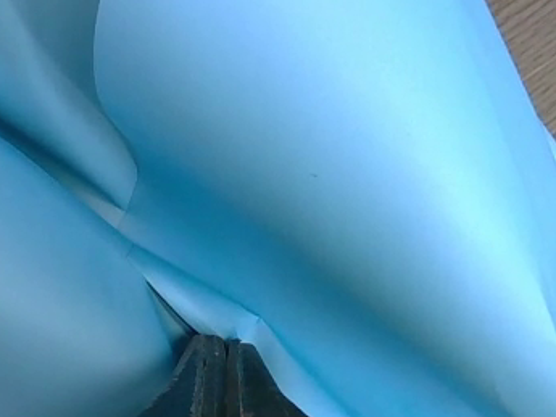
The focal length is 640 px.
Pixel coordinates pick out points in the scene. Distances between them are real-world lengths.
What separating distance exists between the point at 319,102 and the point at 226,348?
55mm

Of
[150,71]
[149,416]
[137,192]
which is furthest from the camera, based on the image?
[137,192]

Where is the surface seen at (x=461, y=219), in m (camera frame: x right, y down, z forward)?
(0.035, 0.002, 0.123)

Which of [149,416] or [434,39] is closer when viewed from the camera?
[149,416]

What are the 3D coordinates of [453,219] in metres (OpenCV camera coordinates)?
(0.033, 0.002, 0.122)

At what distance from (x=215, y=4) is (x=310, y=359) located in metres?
0.083

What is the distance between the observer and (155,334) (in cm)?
13.0

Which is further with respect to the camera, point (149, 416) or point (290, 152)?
point (290, 152)

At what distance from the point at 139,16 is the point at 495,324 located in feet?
0.293

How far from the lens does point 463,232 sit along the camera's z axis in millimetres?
123

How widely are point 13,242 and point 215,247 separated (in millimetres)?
42

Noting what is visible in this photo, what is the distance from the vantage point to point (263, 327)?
14.6cm

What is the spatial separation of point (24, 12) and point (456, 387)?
12.0cm

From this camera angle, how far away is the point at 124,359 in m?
0.123

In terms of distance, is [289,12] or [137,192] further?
[137,192]

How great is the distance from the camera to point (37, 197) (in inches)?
4.87

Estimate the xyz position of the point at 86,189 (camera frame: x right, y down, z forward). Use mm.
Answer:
(-43, -4, 142)

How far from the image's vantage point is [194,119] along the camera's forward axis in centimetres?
11.7

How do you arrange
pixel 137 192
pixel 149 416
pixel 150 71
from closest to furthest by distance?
pixel 149 416
pixel 150 71
pixel 137 192

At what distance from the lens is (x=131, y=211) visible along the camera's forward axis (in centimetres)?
14.1

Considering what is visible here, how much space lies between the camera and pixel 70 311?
11.7 cm

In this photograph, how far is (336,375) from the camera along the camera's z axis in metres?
0.149

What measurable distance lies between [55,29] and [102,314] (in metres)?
0.058
